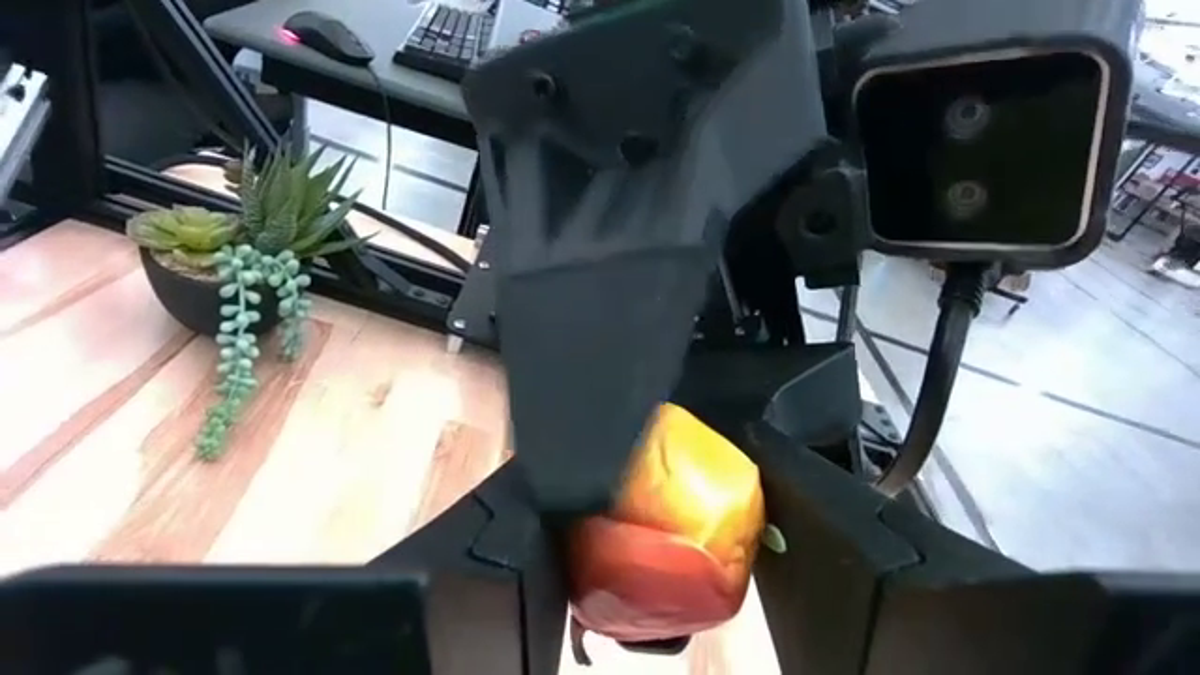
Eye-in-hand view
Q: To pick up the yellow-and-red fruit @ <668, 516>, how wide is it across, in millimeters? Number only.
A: 20
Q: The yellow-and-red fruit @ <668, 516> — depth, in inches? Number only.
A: 3.0
